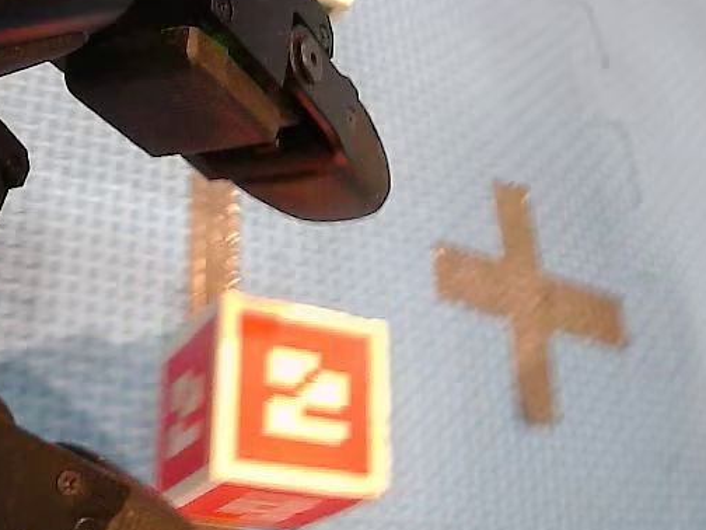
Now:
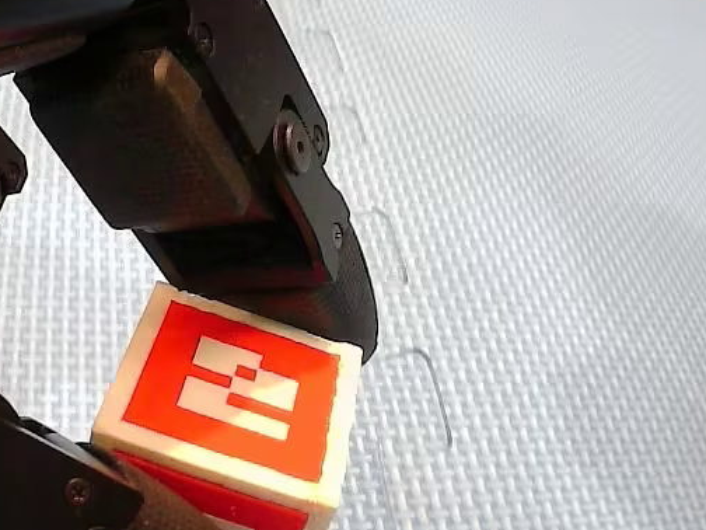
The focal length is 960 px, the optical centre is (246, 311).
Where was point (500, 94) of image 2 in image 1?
out of view
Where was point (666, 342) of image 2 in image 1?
out of view
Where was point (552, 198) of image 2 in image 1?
[687, 65]
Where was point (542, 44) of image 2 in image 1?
out of view
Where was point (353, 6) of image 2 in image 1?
out of view
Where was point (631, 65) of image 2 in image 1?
out of view
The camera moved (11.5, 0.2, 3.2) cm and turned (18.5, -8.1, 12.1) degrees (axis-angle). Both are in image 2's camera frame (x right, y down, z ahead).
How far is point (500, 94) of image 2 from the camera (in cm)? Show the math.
In image 1: out of view, so can't triangulate
Depth by eye ~ 34.3 cm
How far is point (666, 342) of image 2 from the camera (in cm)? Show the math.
In image 1: out of view, so can't triangulate
Depth by eye ~ 26.2 cm
